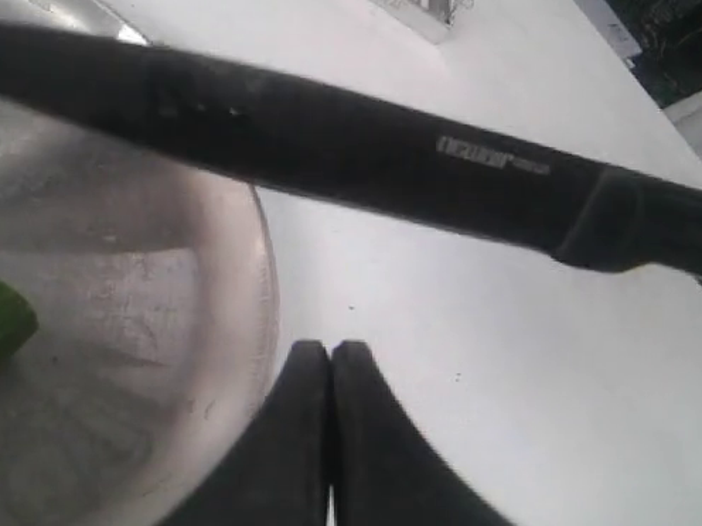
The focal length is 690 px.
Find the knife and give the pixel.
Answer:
(338,146)

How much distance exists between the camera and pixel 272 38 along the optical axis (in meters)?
0.350

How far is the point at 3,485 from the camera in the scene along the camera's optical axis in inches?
7.70

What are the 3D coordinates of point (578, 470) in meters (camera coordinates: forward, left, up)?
(0.323, -0.100, -0.090)

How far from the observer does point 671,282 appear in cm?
47.5

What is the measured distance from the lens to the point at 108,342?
0.217 meters

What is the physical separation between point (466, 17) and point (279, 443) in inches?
18.36

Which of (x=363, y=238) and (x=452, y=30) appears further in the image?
(x=452, y=30)

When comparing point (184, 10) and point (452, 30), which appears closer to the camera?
point (184, 10)

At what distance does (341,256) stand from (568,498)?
0.139 meters

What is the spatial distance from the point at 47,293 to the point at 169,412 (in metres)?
0.053

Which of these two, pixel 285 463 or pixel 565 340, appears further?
pixel 565 340

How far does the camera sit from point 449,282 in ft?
1.103

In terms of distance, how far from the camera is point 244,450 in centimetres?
8.4

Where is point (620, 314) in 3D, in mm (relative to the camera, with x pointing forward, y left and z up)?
(415, -155, -29)

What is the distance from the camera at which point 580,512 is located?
12.19 inches

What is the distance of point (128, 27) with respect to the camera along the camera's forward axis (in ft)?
0.947

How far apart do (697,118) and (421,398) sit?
191.9cm
